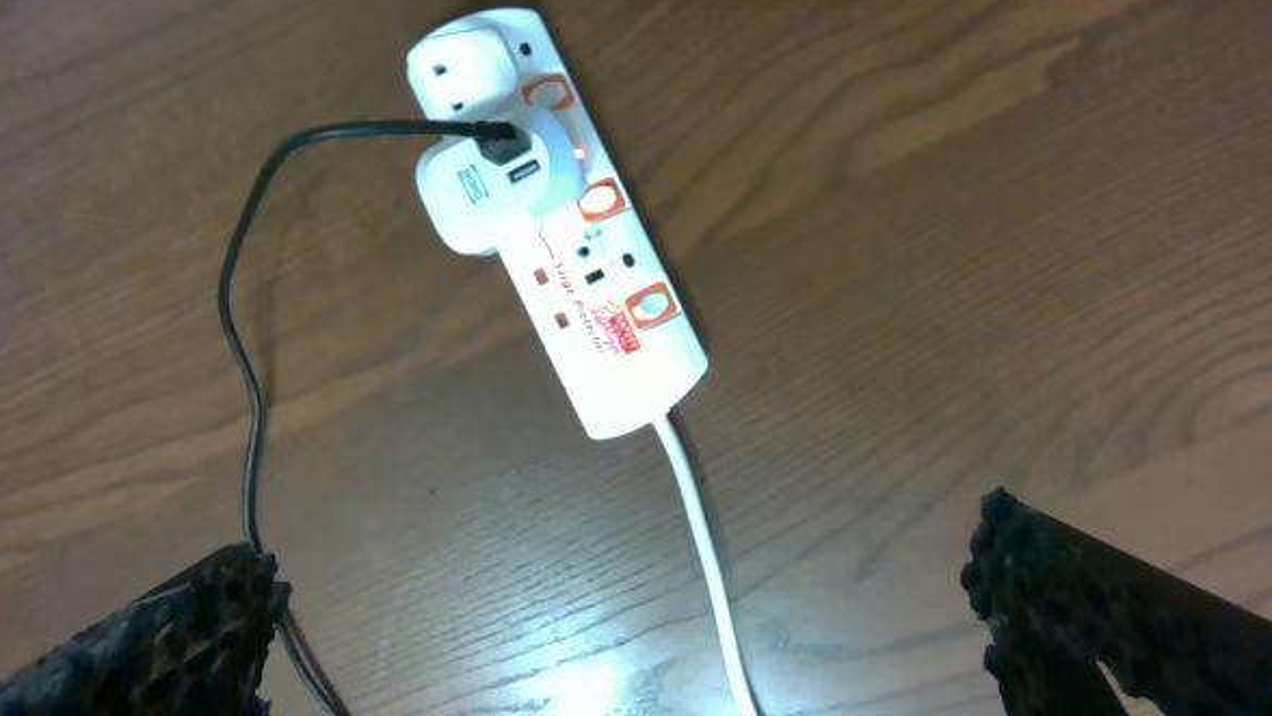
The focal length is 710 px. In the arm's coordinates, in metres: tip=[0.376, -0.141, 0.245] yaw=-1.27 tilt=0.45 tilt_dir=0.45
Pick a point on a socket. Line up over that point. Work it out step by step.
Socket: pixel (600, 308)
Spot straight below the gripper: (630, 408)
Error right in the image ≈ -0.014 m
Error up in the image ≈ 0.045 m
Image right, in the arm's axes = (cos(yaw), sin(yaw)) = (cos(-1.27), sin(-1.27)) = (0.296, -0.955)
Image up, in the arm's axes = (-sin(yaw), cos(yaw)) = (0.955, 0.296)
Move = error right · image right + error up · image up = -0.014 · (0.296, -0.955) + 0.045 · (0.955, 0.296) = (0.039, 0.027) m
Goal = tip + move = (0.376, -0.141) + (0.039, 0.027) = (0.415, -0.114) m
Distance to move = √(0.039² + 0.027²) = 0.047 m
Lined up to begin with (within 0.02 m)? 0.047 ≥ 0.02, so no
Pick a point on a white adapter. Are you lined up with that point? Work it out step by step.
White adapter: pixel (474, 193)
Spot straight below the gripper: (630, 408)
Error right in the image ≈ -0.065 m
Error up in the image ≈ 0.092 m
Image right, in the arm's axes = (cos(yaw), sin(yaw)) = (cos(-1.27), sin(-1.27)) = (0.296, -0.955)
Image up, in the arm's axes = (-sin(yaw), cos(yaw)) = (0.955, 0.296)
Move = error right · image right + error up · image up = -0.065 · (0.296, -0.955) + 0.092 · (0.955, 0.296) = (0.069, 0.089) m
Goal = tip + move = (0.376, -0.141) + (0.069, 0.089) = (0.445, -0.052) m
Distance to move = √(0.069² + 0.089²) = 0.113 m
Lined up (within 0.02 m)? 0.113 ≥ 0.02, so no
